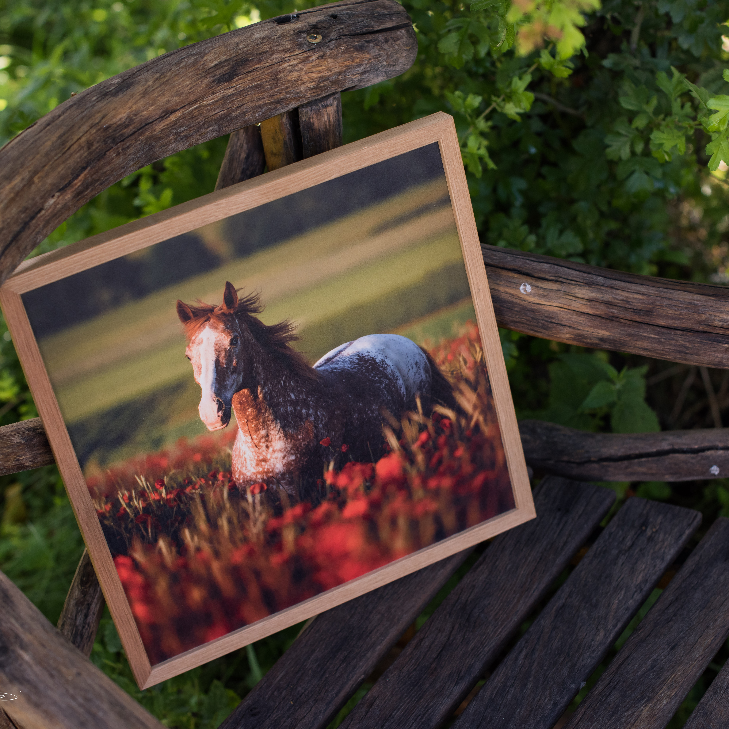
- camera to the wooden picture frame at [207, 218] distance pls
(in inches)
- Measured from the camera, the wooden picture frame at [207, 218] is 30.4 inches away.
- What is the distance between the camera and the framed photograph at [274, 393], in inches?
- The estimated depth of the framed photograph at [274, 393] from the camera is 32.5 inches.
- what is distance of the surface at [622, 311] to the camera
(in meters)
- The surface at [622, 311] is at a depth of 0.880 meters.
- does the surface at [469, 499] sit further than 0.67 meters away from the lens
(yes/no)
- yes
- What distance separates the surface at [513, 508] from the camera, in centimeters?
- In camera coordinates, the surface at [513, 508] has a depth of 92.2 centimeters.
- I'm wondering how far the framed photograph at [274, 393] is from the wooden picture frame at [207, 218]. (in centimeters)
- A string stretched from the wooden picture frame at [207, 218] to the framed photograph at [274, 393] would measure 16.5 centimeters.
